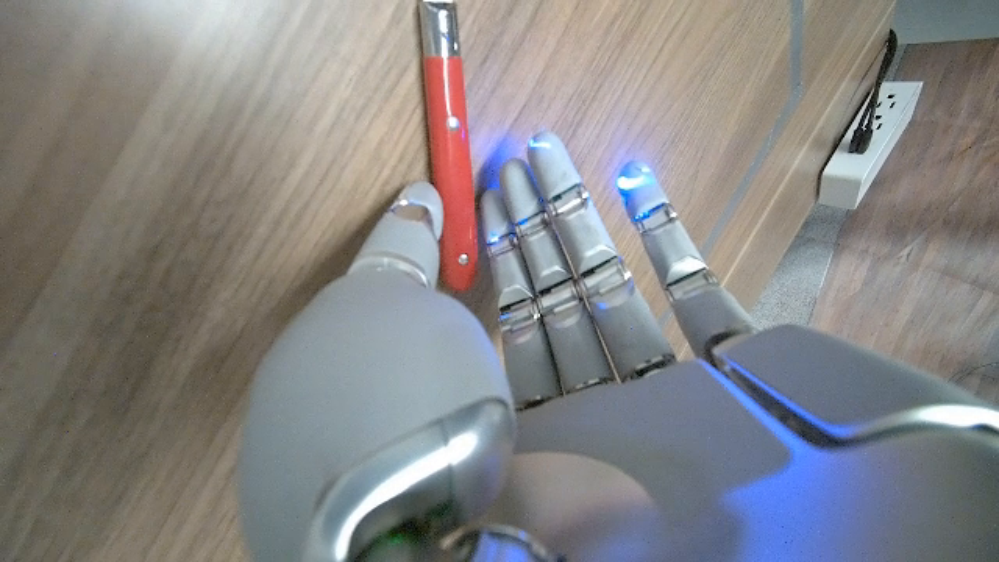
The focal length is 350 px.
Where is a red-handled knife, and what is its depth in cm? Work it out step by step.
Location: (448, 149)
Endpoints: (428, 146), (468, 143)
Apparent size = √((468 - 428)² + (146 - 143)²) = 40 px
True size ≈ 1.4 cm
Depth = focal length · true size / apparent size = 350 · 1.4 / 40 = 12.2 cm
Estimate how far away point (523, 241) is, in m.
0.117
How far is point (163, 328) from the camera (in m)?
0.101
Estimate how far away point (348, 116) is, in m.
0.110
